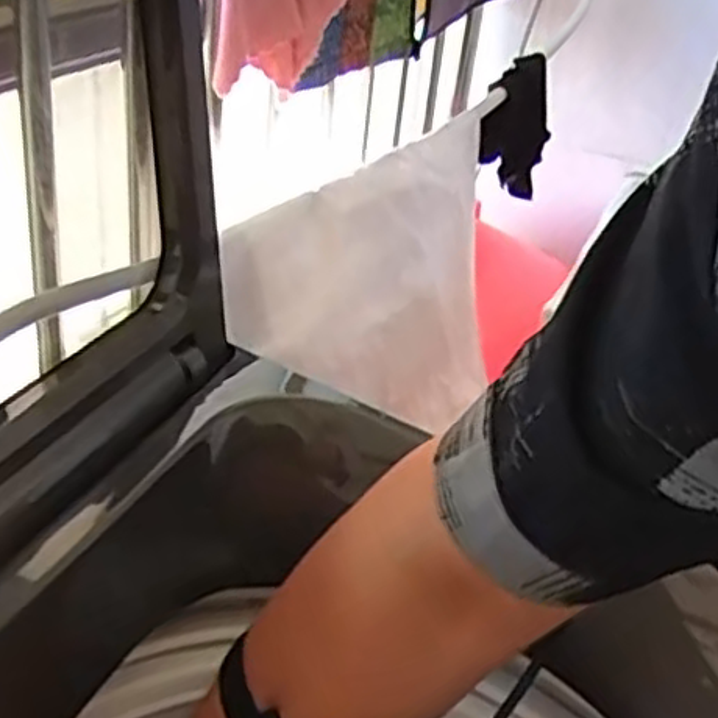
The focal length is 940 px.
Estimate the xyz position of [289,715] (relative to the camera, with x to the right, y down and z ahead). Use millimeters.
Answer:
(-32, 165, 444)

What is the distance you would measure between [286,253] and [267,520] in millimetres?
265

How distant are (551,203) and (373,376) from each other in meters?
0.65

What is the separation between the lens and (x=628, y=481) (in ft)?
1.07

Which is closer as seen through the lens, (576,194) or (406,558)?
(406,558)

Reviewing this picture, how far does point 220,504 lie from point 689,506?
0.32 meters

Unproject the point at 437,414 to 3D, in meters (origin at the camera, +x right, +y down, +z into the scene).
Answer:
(0.079, 0.055, 0.952)

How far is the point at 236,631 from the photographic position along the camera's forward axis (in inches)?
23.14

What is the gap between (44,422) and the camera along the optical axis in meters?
0.49

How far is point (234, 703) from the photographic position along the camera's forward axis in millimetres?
457

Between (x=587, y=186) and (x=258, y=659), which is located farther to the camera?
(x=587, y=186)

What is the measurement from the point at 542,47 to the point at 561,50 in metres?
0.04

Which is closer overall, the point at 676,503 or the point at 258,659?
the point at 676,503

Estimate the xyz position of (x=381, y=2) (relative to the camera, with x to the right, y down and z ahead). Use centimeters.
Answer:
(2.6, -40.4, 104.5)

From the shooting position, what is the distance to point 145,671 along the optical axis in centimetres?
56.4

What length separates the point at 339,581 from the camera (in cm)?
43.6

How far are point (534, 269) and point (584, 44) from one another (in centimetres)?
32.5

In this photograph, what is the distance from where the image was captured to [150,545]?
55.1 centimetres

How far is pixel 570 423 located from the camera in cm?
32.6

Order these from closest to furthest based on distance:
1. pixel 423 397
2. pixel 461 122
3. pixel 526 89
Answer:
1. pixel 423 397
2. pixel 461 122
3. pixel 526 89

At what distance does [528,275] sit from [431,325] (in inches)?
19.72

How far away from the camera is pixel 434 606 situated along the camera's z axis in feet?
1.38

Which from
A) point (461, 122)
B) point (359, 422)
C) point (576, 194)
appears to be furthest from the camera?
point (576, 194)
